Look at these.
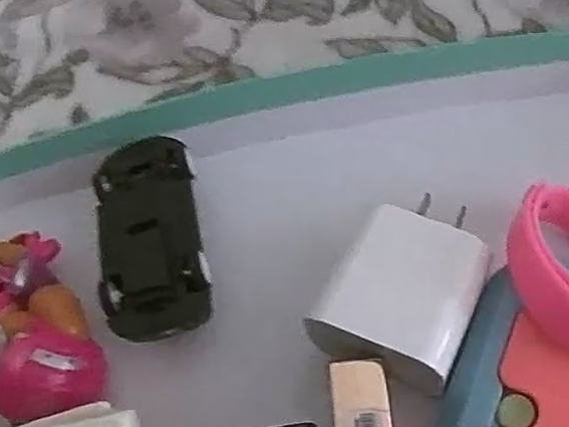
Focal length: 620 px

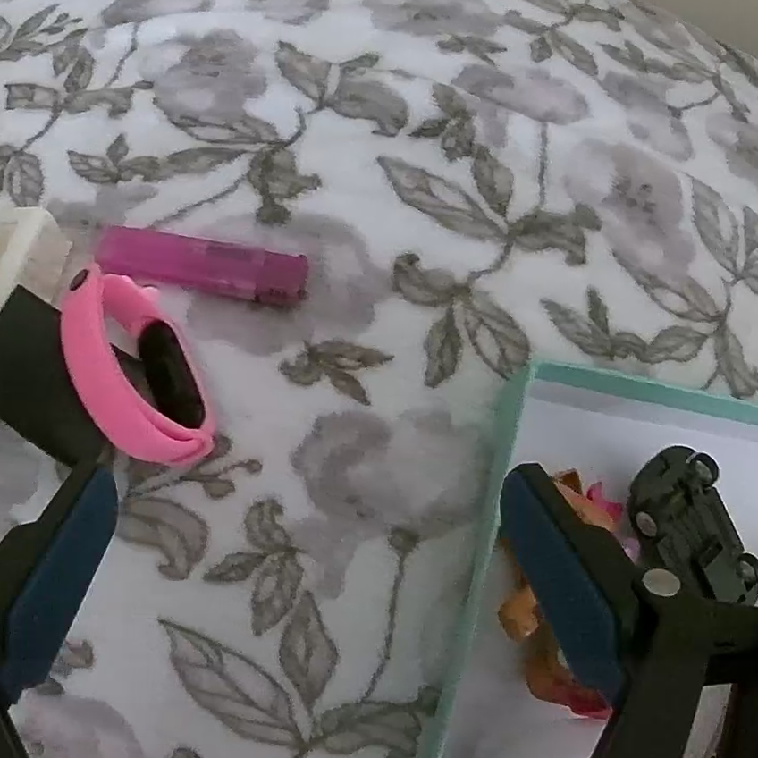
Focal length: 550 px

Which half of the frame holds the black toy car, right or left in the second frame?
Right

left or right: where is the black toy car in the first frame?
Left

